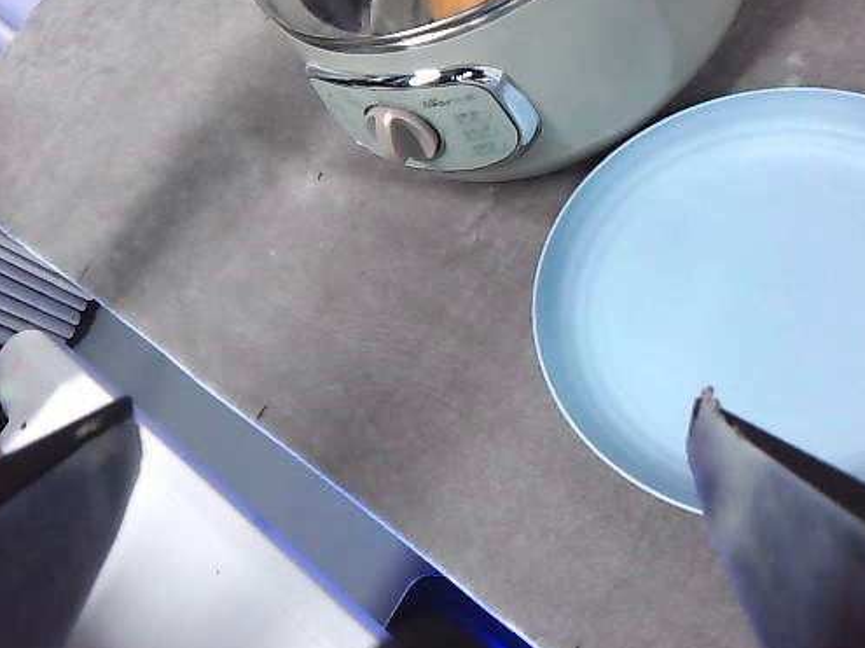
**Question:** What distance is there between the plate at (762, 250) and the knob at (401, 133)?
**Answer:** 0.177m

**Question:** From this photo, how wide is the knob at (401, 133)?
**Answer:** 0.038m

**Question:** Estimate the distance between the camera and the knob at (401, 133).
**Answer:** 0.381m

